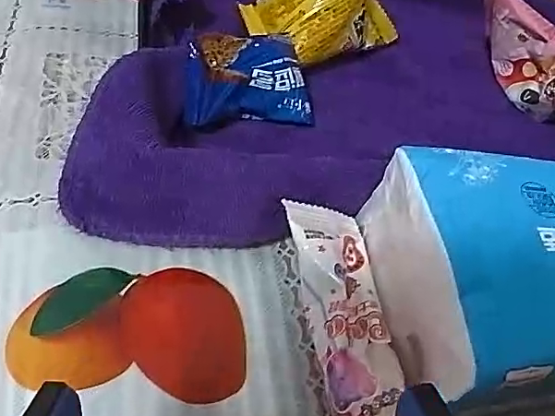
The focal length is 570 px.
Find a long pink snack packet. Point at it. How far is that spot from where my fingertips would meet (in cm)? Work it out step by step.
Where the fingertips would meet: pixel (237, 393), depth: about 13.1 cm
Long pink snack packet: pixel (355, 372), depth: about 17.2 cm
Forward = object depth - fingertip depth = 17.2 - 13.1 = 4.1 cm
Right of the fingertips: about 3.7 cm
Down from the fingertips: about 0.5 cm
Distance = sqrt(forward^2 + right^2 + down^2) = sqrt(4.1^2 + 3.7^2 + 0.5^2) = 5.5 cm
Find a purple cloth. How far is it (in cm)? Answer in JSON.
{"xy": [342, 123], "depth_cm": 26.6}
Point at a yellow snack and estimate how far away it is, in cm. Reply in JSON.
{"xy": [323, 7], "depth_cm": 26.4}
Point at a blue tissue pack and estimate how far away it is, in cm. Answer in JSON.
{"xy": [545, 252], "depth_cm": 16.1}
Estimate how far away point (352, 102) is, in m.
0.277
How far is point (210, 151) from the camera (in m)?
0.192
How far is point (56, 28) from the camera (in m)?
0.280
